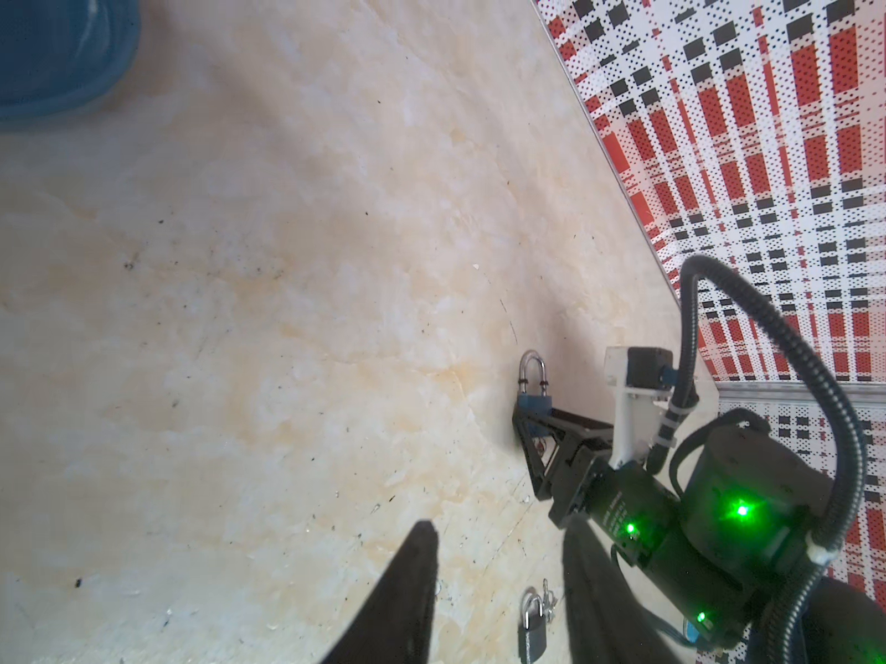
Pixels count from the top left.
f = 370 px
(1) If we cropped this photo down to only its left half, would the part of the blue bowl located at column 80, row 56 still be in it?
Solution: yes
(2) If the blue bowl located at column 80, row 56 must end up exactly halfway across the photo, which way does it travel, left or right?
Solution: right
